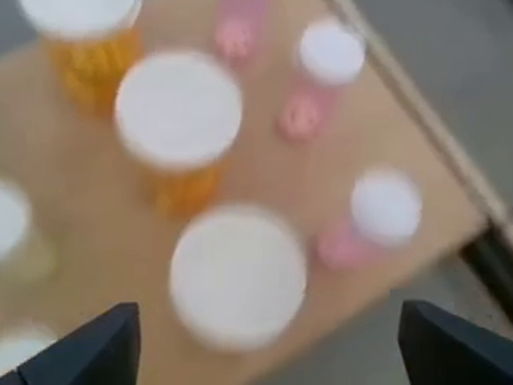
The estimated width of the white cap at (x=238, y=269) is 5 centimeters.
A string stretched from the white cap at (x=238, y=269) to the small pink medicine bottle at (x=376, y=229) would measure 5 centimeters.
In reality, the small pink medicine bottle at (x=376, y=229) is 2 centimeters wide.
